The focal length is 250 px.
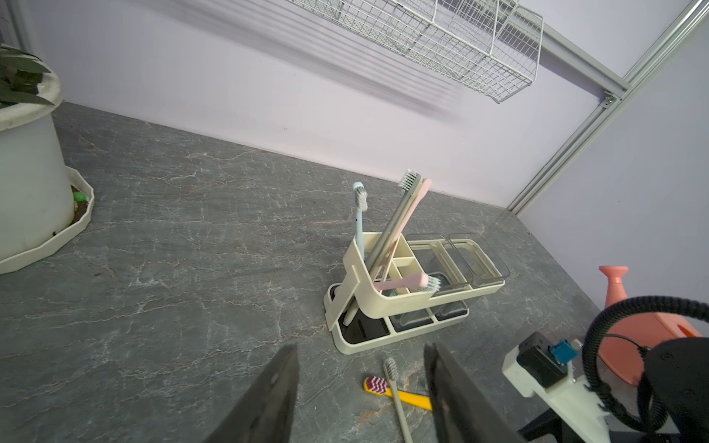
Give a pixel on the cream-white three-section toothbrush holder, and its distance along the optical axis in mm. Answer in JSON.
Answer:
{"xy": [383, 303], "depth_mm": 235}

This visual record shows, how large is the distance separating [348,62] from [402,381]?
1.692 ft

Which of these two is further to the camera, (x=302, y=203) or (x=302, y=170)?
(x=302, y=170)

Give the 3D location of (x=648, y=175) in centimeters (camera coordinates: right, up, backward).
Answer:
(70.2, 9.7, -59.8)

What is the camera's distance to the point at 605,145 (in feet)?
2.228

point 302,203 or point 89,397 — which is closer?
point 89,397

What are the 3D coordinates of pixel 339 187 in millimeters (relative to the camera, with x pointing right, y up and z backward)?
(-39, 63, -536)

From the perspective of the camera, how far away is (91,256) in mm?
264

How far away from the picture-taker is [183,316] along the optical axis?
0.845 ft

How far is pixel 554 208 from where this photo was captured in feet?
2.501

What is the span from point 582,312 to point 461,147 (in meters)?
0.453

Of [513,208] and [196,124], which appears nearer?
[196,124]

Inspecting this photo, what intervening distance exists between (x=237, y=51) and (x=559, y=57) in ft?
2.162

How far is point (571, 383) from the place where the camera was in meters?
0.202

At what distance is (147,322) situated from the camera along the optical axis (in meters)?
0.242

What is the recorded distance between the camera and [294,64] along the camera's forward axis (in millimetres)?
475

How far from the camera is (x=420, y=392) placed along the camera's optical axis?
11.62 inches

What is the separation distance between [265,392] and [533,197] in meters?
0.966
